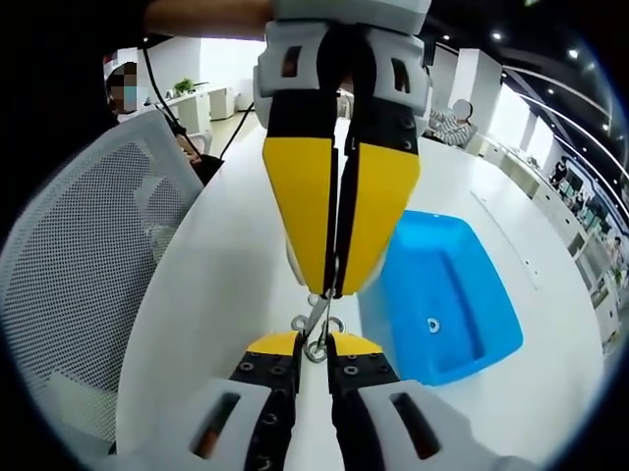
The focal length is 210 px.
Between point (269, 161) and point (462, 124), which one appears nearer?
point (269, 161)

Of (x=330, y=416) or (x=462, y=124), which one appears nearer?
(x=330, y=416)

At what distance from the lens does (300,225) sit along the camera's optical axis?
0.191ft

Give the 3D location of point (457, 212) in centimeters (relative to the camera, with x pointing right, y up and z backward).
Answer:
(26.3, 5.0, -32.0)

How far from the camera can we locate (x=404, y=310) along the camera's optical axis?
0.479 feet

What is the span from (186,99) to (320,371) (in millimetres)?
3496

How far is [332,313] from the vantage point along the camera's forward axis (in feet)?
0.565

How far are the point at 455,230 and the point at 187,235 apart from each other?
1.073ft

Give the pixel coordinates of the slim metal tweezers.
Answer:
[317,317]

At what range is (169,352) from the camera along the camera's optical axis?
0.400ft

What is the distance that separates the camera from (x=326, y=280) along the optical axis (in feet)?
0.200

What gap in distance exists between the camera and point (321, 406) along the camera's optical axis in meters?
0.114

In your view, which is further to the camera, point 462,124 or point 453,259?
point 462,124

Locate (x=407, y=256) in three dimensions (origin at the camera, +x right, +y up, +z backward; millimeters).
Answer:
(106, -20, -224)

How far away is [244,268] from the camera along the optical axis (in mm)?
196

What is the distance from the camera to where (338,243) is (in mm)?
65

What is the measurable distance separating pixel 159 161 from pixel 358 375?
0.328 meters

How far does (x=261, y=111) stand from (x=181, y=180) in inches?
10.57
